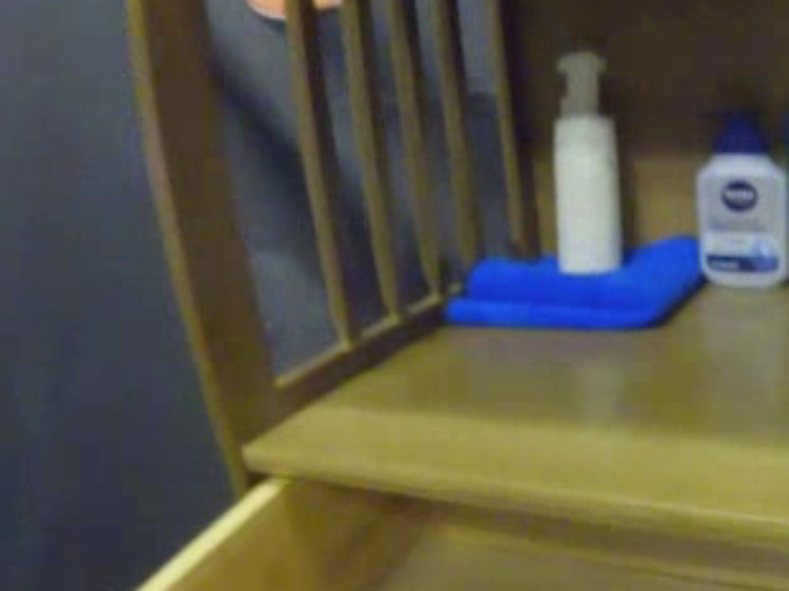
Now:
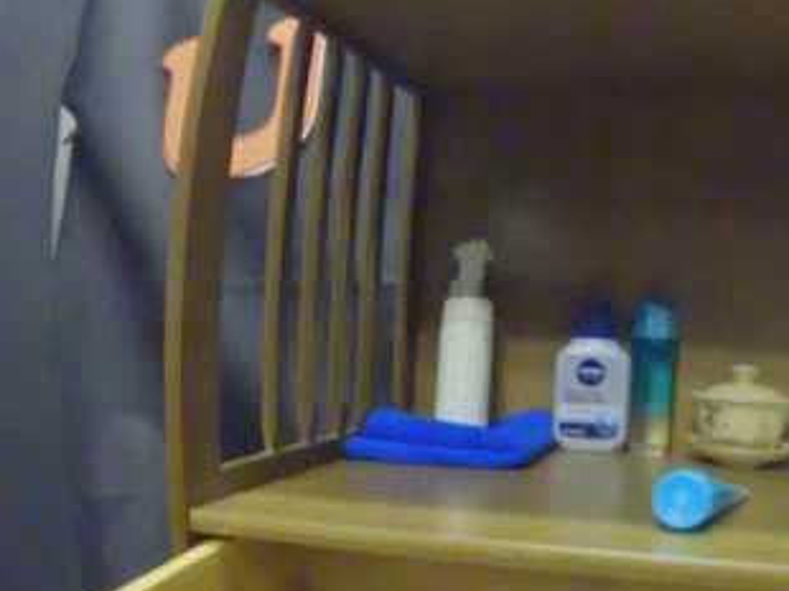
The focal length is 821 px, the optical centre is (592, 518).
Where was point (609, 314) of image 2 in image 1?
[758, 126]
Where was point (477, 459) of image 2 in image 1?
[603, 320]
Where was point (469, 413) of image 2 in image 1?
[597, 251]
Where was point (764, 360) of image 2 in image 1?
out of view
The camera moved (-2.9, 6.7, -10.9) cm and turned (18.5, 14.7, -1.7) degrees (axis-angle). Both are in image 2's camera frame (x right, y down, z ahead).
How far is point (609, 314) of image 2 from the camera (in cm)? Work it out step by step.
Same point in image 1: (758, 126)
Lens distortion: too large to triangulate
Estimated depth ≈ 65.1 cm
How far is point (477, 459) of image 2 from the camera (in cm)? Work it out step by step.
Same point in image 1: (603, 320)
Lens distortion: too large to triangulate
Estimated depth ≈ 57.0 cm
